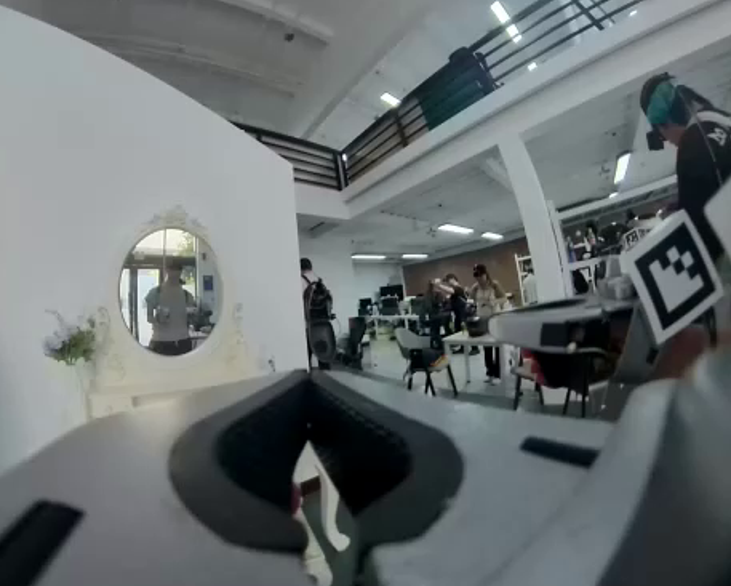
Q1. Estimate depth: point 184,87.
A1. 121.7 in

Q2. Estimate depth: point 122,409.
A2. 22.5 in

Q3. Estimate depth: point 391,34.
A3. 98.5 in

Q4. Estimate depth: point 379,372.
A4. 163.2 in

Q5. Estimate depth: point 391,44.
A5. 104.2 in

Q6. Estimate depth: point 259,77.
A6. 141.9 in

